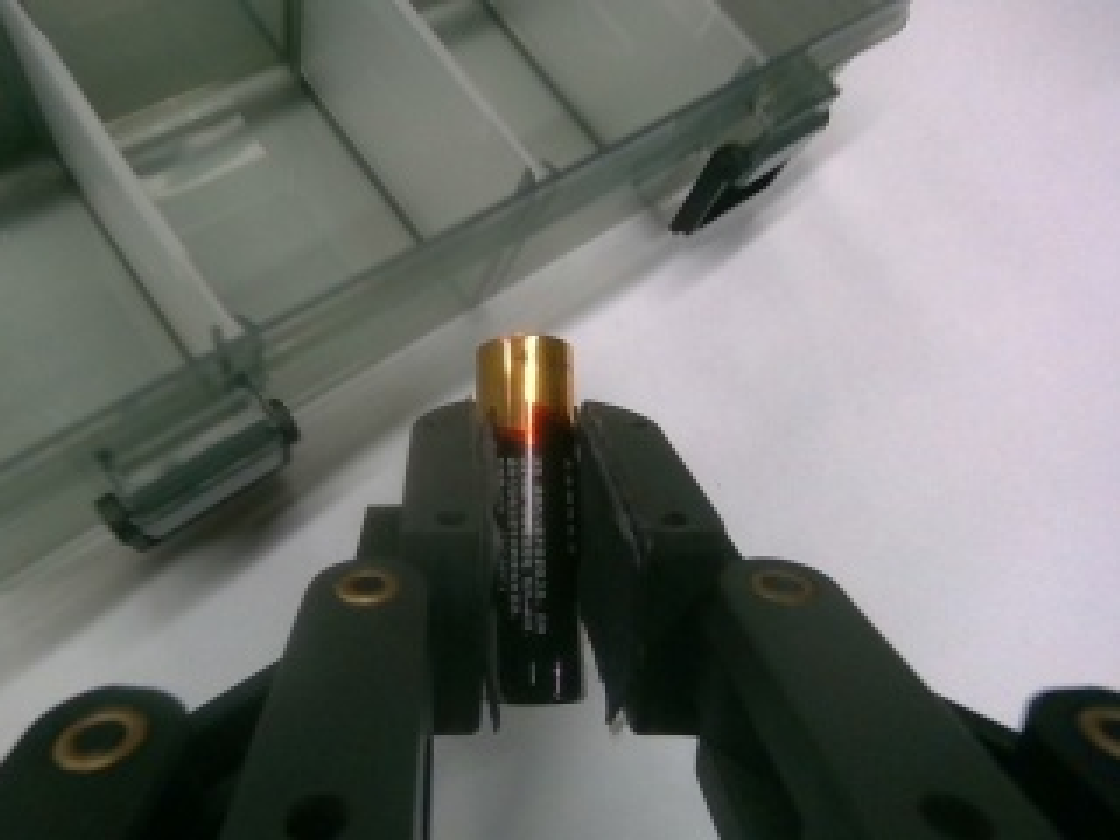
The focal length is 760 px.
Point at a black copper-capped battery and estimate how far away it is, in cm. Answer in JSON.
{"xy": [523, 362], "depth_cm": 9.8}
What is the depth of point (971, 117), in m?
0.196
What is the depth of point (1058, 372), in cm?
17.6
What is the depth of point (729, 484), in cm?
14.6
